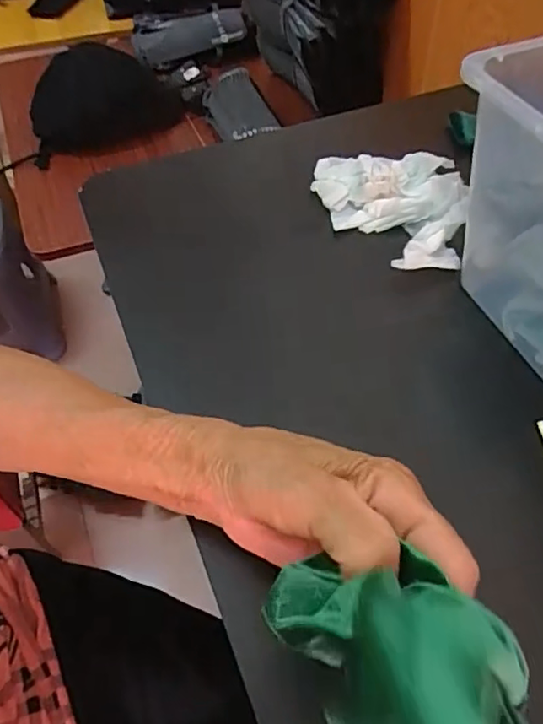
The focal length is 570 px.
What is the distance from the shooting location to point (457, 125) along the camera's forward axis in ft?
1.686

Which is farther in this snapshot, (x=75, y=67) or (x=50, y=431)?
(x=75, y=67)

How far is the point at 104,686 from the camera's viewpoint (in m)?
0.399

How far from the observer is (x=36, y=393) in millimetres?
304

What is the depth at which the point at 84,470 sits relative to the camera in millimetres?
290

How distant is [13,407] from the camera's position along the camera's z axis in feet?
0.989

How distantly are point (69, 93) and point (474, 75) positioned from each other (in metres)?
0.927

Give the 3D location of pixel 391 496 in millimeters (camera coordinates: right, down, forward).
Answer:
(47, 52, 222)

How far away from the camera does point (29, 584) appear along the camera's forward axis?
403 millimetres

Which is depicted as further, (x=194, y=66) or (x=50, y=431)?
(x=194, y=66)

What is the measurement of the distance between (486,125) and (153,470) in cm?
24.3

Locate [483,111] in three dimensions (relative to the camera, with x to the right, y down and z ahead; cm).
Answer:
(10.9, -12.8, 29.3)

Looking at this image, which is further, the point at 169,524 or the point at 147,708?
the point at 169,524

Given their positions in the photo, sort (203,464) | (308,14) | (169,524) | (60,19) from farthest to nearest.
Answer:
(60,19) → (169,524) → (308,14) → (203,464)

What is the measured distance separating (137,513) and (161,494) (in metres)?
0.887

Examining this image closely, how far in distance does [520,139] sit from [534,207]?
4.0cm

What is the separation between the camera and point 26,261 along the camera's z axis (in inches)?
60.25

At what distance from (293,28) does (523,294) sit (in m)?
0.648

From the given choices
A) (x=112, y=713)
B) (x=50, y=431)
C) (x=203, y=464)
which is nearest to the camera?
(x=203, y=464)

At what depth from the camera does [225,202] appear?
1.770 ft

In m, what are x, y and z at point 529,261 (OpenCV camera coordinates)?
(0.144, -0.056, 0.318)

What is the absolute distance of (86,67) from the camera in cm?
98.3

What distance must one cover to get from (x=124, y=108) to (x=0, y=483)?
66.8 cm
